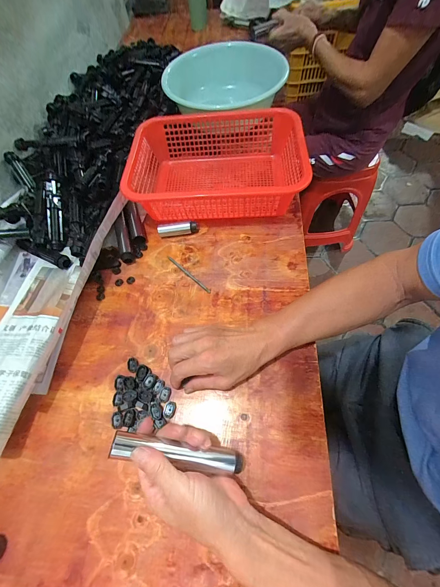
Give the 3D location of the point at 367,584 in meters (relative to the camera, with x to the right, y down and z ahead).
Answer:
(0.141, 0.278, 0.240)

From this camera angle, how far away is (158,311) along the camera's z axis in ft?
1.411

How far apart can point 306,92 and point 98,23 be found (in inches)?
29.54

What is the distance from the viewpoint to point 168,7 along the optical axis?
31.89 inches

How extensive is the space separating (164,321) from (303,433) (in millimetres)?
259

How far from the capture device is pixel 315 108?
814 mm

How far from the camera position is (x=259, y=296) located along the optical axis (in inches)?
16.87

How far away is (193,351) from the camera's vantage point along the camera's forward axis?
0.333 m

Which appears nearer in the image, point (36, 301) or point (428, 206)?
point (36, 301)

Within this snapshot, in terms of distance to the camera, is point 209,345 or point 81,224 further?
point 81,224

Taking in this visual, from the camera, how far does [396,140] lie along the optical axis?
1.406m

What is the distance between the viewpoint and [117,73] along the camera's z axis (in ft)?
2.274

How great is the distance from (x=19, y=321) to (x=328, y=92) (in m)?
0.960

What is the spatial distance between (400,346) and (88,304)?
0.553 meters

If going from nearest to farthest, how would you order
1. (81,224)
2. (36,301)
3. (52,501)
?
(52,501) < (36,301) < (81,224)

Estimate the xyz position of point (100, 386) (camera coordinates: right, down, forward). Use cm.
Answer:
(-18.1, 14.0, 37.9)

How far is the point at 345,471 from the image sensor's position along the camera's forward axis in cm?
41.1

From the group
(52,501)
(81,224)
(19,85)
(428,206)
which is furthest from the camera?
(428,206)

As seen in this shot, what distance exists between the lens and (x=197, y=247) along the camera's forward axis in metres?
0.485

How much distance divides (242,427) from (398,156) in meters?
1.714

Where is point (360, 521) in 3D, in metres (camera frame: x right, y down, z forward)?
(0.213, 0.345, 0.380)

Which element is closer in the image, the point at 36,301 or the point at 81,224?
the point at 36,301

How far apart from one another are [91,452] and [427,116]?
203.7 cm
